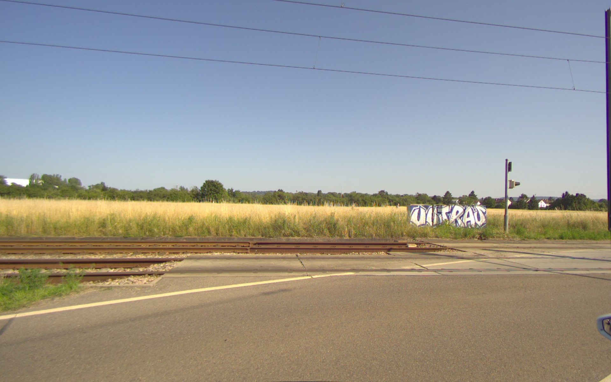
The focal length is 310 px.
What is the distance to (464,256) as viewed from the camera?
7662mm

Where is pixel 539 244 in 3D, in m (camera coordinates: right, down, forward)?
(7.67, 1.63, 10.36)

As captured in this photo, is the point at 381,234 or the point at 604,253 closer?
the point at 604,253

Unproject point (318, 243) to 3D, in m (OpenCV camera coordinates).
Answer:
(0.37, 1.63, 10.58)

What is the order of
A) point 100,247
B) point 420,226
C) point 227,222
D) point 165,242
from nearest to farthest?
point 100,247
point 165,242
point 227,222
point 420,226

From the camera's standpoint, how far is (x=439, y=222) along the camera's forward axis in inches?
561

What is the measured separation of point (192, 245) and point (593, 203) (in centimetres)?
2252

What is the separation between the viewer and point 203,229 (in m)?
11.6

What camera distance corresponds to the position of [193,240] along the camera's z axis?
33.8 feet

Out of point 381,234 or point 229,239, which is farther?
point 381,234

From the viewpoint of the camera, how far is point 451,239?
1132 centimetres

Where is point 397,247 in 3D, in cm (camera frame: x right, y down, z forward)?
(285, 164, 991)

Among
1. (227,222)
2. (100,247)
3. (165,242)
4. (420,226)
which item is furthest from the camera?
(420,226)

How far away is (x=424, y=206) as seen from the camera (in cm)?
1514

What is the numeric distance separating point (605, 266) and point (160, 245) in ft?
35.4

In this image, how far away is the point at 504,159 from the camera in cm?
1364

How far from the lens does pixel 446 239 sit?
11.4 m

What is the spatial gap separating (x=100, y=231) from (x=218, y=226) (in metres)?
3.97

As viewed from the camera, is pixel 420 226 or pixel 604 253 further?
pixel 420 226

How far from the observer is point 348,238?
439 inches

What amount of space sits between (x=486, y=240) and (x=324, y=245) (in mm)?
6087

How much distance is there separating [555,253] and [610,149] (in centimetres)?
1120

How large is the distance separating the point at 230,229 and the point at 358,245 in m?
4.88
